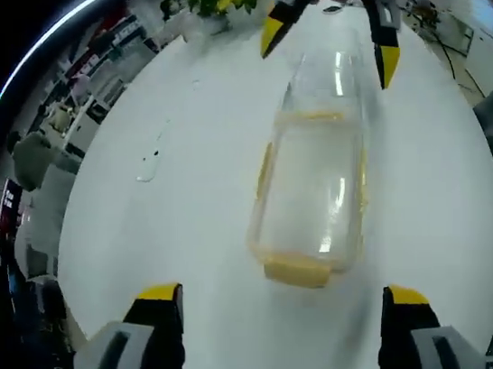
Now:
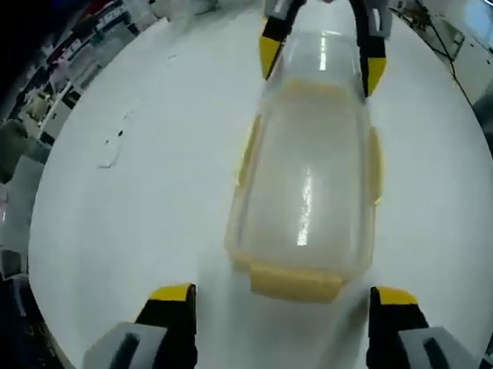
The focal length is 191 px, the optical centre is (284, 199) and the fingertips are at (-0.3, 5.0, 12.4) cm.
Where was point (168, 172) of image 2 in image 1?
[201, 188]
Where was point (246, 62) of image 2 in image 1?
[262, 83]
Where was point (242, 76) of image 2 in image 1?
[259, 96]
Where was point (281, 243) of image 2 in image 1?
[289, 241]
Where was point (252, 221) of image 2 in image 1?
[267, 224]
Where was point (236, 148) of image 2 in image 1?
[254, 170]
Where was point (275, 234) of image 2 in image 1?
[285, 234]
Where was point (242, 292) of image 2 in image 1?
[259, 282]
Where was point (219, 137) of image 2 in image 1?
[241, 159]
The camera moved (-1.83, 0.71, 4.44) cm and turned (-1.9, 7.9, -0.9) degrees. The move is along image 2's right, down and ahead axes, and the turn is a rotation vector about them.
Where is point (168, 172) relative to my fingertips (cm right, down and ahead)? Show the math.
In image 1: (201, 188)
Lens distortion: too large to triangulate
Depth by eye ~ 16.6 cm
Right of the camera ~ -11.7 cm
Down from the camera ~ -2.7 cm
Offset = (right, down, depth) - fingertips = (-11.7, -2.7, 16.6) - (-0.3, 5.0, 12.4) = (-11.4, -7.7, 4.2) cm
Between the fingers? no
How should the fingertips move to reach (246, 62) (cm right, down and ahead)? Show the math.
In image 1: (262, 83)
Lens distortion: too large to triangulate
Depth by eye ~ 21.7 cm
Right of the camera ~ -5.3 cm
Down from the camera ~ -19.5 cm
Offset = (right, down, depth) - fingertips = (-5.3, -19.5, 21.7) - (-0.3, 5.0, 12.4) = (-5.0, -24.5, 9.3) cm
Between the fingers? no
